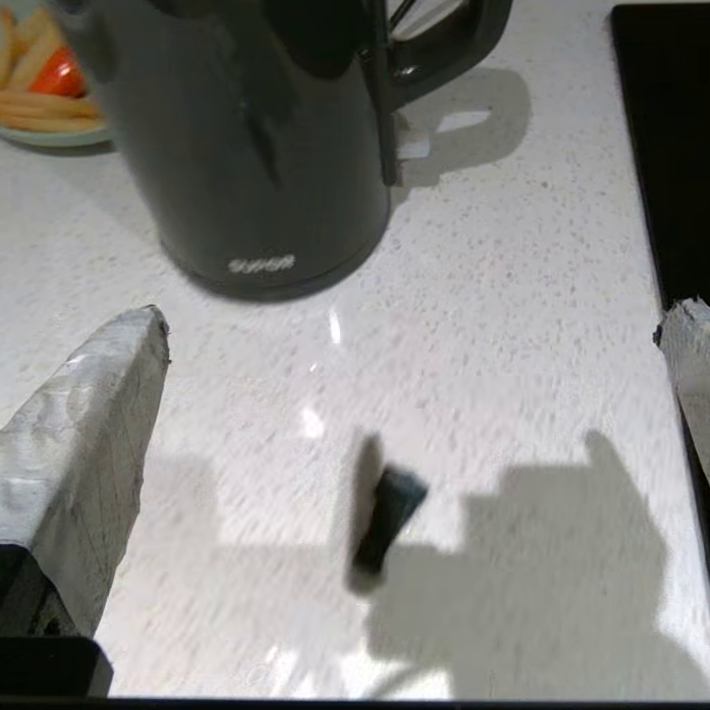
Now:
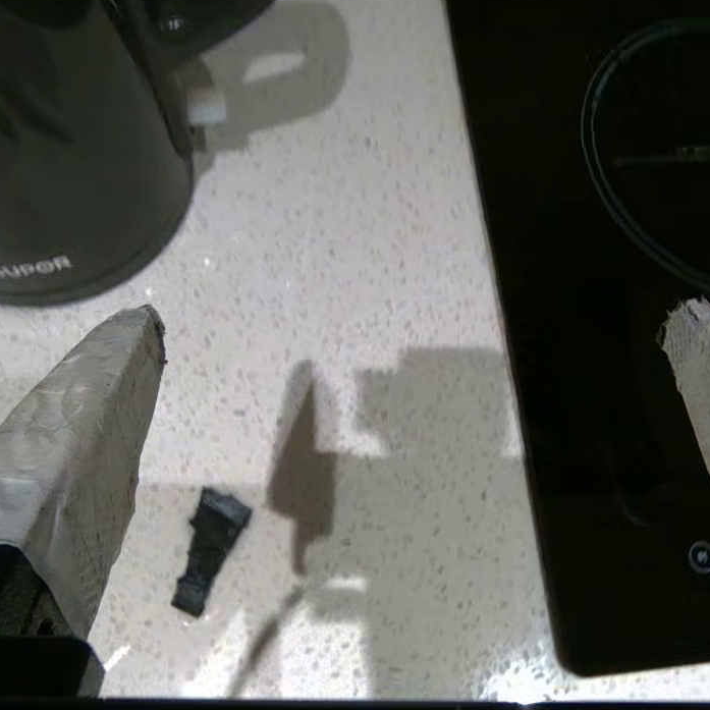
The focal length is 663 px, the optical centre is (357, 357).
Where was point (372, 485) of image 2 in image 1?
[539, 479]
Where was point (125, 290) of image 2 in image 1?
[328, 295]
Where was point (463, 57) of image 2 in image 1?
[635, 115]
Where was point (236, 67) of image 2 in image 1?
[431, 120]
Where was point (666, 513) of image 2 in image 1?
out of view
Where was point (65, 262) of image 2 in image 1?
[289, 263]
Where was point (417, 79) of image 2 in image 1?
[590, 133]
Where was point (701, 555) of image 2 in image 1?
out of view
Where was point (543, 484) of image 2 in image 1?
[708, 496]
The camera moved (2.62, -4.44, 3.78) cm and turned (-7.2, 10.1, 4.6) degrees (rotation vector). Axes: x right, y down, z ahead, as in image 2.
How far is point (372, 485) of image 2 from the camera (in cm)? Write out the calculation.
Same point in image 1: (539, 479)
Lens distortion: small
Without the rotation = (539, 479) rotated by (7.2, -10.1, -4.6) degrees = (422, 382)
Shift in y = 382 - 485 = -103 px
Pixels from centre = 382 - 357 = 25 px
Depth = (focal length · move down - pixels from centre · move ahead) / shift = (663 · (-4.44) - 25 · 3.78) / (-103) = (-2943.72 - 94.5) / (-103) = -3038.22 / (-103) = 29.5 cm
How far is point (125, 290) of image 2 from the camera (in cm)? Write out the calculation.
Same point in image 1: (328, 295)
Lens distortion: small
Without the rotation = (328, 295) rotated by (7.2, -10.1, -4.6) degrees = (198, 214)
Shift in y = 214 - 290 = -76 px
Pixels from centre = 214 - 357 = -143 px
Depth = (focal length · move down - pixels from centre · move ahead) / shift = (663 · (-4.44) - (-143) · 3.78) / (-76) = (-2943.72 - (-540.54)) / (-76) = -2403.18 / (-76) = 31.6 cm
